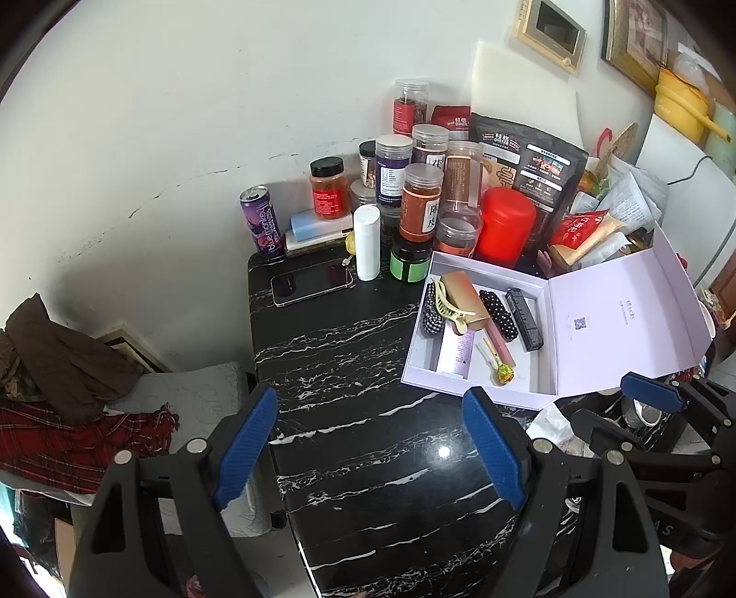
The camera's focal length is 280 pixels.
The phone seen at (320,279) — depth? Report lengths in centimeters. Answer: The camera is 50.3 cm from the phone seen at (320,279).
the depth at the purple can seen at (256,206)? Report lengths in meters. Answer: I'd say 0.445 m.
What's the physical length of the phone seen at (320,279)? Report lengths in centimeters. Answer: Estimated 14.5 cm.
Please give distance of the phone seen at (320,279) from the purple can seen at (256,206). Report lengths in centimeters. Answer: That's roughly 17.7 cm.
